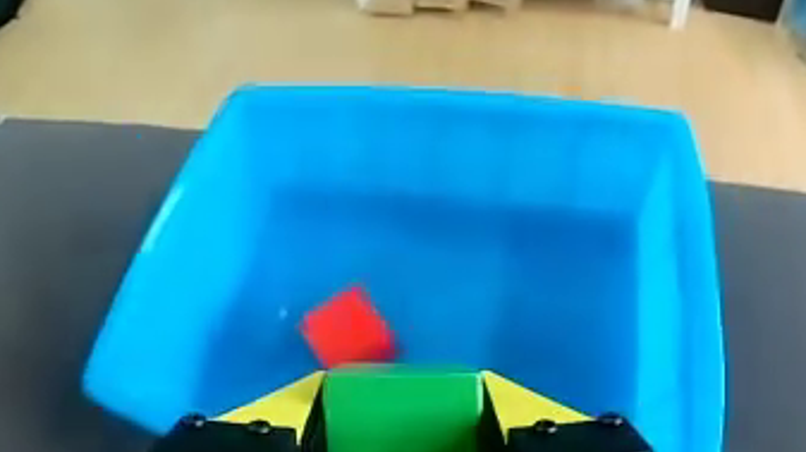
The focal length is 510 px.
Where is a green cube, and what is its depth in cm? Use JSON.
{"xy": [403, 424], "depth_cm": 9.4}
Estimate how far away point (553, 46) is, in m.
1.469
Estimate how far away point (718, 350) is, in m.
0.142
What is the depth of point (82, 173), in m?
0.345
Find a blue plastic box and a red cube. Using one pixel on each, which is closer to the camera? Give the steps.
Blue plastic box: at (524, 233), depth ≈ 25.9 cm
Red cube: at (343, 328), depth ≈ 20.5 cm
Comparison: 20.5 < 25.9
Answer: red cube
